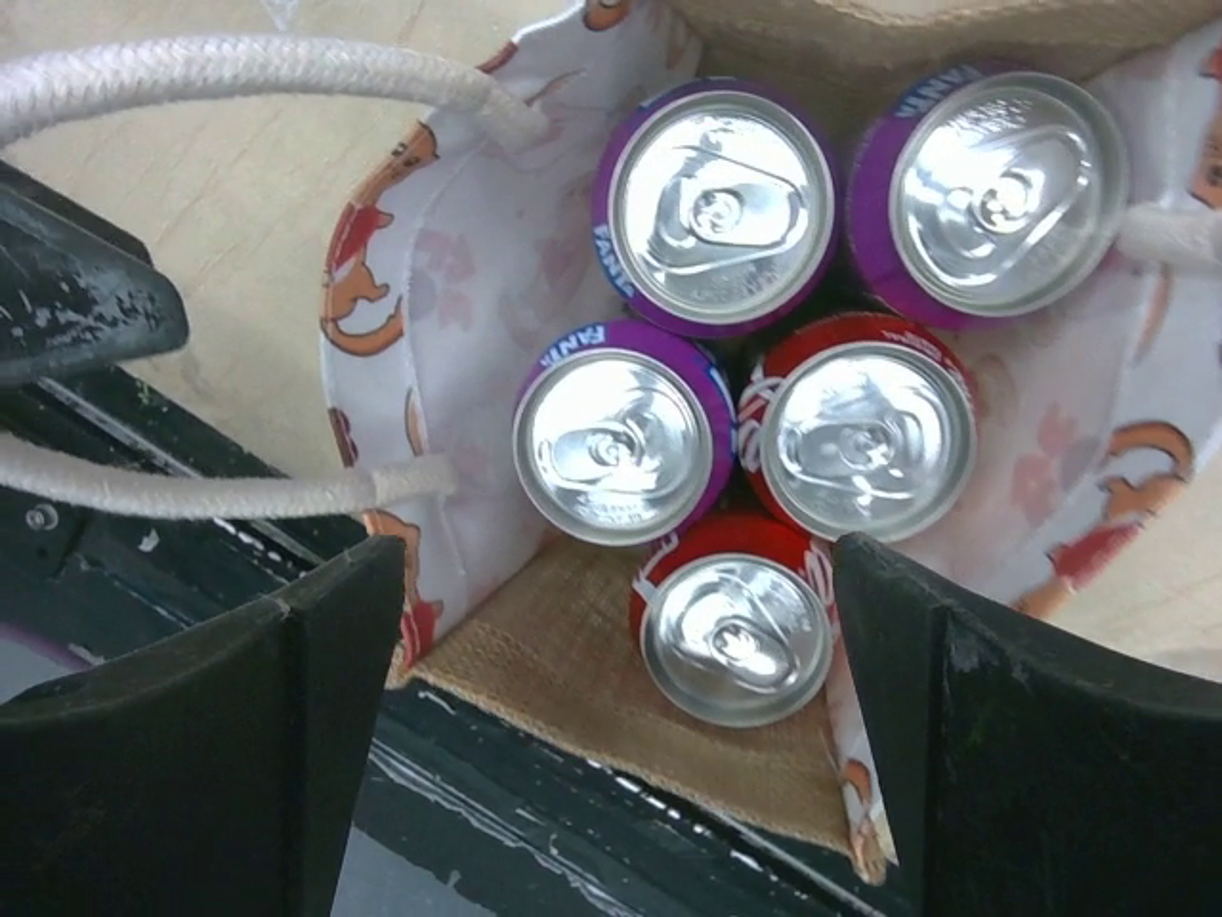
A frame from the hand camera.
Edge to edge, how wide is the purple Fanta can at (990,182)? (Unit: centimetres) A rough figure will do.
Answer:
6 centimetres
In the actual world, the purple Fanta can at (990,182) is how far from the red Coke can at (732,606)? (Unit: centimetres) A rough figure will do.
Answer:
12 centimetres
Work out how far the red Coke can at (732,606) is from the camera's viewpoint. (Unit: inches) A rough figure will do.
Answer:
8 inches
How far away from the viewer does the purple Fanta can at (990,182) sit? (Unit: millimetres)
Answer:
172 millimetres
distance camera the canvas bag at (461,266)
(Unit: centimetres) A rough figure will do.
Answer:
23 centimetres
